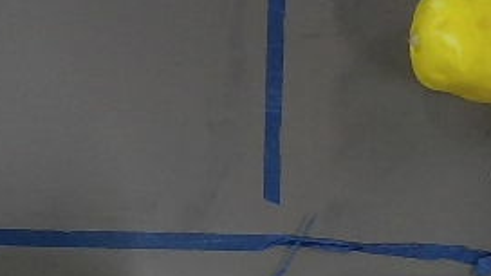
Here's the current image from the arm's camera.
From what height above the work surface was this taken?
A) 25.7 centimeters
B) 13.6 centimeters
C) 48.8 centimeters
C) 48.8 centimeters
